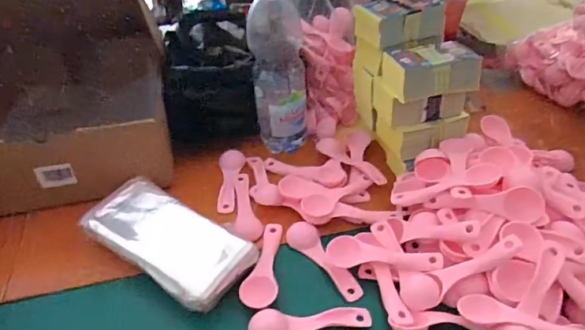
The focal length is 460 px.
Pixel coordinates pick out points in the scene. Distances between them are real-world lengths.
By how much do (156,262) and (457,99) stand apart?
0.386 meters

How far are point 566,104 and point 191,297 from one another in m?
0.613

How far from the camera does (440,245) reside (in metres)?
0.463

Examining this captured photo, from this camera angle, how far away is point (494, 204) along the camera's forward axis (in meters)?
0.449

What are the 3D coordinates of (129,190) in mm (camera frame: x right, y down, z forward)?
(-187, 29, 525)

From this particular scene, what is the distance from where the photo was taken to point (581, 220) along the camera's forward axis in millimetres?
449

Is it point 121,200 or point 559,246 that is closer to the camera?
point 559,246

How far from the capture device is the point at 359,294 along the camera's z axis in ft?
1.485

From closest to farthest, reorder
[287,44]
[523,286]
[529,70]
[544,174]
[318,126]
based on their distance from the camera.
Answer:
[523,286] < [544,174] < [287,44] < [318,126] < [529,70]

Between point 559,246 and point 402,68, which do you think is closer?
point 559,246

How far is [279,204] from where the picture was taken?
545 mm

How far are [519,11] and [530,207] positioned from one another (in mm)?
676

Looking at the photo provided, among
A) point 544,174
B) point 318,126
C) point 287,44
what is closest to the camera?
point 544,174

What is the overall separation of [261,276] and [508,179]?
0.270m

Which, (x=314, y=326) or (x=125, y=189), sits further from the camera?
(x=125, y=189)

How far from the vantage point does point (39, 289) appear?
472 millimetres

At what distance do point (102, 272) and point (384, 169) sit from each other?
1.187 ft

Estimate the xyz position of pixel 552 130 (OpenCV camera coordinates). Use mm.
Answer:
(409, -54, 719)

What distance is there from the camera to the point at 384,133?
56.9 cm

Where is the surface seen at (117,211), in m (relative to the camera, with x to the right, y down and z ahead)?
(-0.192, 0.051, 0.501)

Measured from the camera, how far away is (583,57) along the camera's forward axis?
0.647m

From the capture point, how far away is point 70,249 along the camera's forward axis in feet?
1.693

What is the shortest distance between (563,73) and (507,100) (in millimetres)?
105
